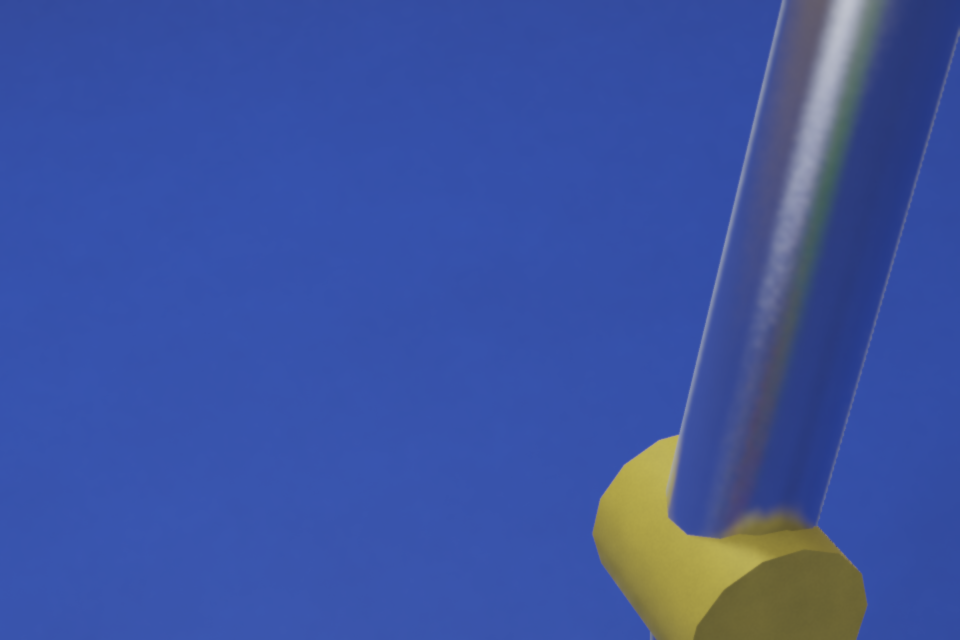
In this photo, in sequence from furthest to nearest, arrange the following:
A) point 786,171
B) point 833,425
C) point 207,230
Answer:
1. point 207,230
2. point 833,425
3. point 786,171

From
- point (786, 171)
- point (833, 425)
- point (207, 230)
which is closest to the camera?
point (786, 171)

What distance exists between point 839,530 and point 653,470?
0.786 ft

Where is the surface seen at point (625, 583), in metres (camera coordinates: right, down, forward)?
(0.043, 0.078, 0.499)

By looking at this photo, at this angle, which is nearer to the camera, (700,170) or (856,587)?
(856,587)

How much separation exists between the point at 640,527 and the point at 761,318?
0.08m

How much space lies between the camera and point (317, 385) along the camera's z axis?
0.83 meters

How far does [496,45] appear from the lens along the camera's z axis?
117.8 centimetres

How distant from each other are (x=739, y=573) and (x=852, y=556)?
256mm

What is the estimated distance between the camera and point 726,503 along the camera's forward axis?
0.46m

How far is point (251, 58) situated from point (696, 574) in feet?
2.60

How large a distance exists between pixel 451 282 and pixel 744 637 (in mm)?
458

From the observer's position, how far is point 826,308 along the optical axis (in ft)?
1.43

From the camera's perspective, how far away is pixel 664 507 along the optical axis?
487 mm

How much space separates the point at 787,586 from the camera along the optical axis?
465 millimetres

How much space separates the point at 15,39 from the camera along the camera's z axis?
123.9 cm

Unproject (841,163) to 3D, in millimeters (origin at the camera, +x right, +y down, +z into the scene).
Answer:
(89, -39, 417)

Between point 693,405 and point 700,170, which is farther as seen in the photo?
point 700,170

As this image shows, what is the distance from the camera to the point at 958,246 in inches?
35.69

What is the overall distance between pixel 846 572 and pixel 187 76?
791 millimetres

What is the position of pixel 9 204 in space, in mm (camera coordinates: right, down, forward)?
(-282, -69, 1013)

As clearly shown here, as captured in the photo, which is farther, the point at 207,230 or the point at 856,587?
the point at 207,230

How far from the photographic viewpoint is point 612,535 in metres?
0.50
